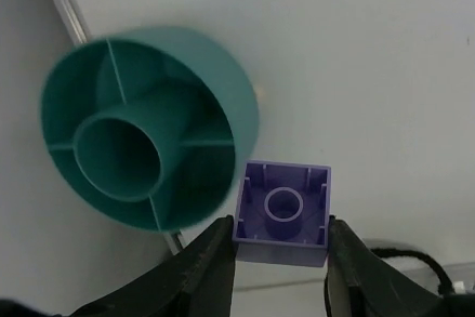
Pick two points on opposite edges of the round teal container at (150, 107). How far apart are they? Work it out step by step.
Real size ≈ 14.6 cm
Edges: (126, 32), (180, 227)
Size in pixels = √((180 − 126)² + (227 − 32)²) = 202 px
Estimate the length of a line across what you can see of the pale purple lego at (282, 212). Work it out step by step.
Real size ≈ 3.5 cm
Edges: (278, 263), (286, 163)
Size in pixels = √((286 − 278)² + (263 − 163)²) = 100 px
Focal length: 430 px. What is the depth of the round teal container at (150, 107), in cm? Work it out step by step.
Distance from the camera = focal length × real size / size in pixels = 430 × 14.6 / 202 = 31.1 cm
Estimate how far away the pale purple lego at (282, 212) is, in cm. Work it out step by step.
Distance from the camera = focal length × real size / size in pixels = 430 × 3.5 / 100 = 15.1 cm
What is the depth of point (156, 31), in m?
0.29
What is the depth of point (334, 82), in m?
0.35
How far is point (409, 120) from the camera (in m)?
0.35
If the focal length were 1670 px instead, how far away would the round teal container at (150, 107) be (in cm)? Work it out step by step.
Distance from the camera = focal length × real size / size in pixels = 1670 × 14.6 / 202 = 120.7 cm
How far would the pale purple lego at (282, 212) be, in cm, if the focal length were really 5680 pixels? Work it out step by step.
Distance from the camera = focal length × real size / size in pixels = 5680 × 3.5 / 100 = 198.8 cm
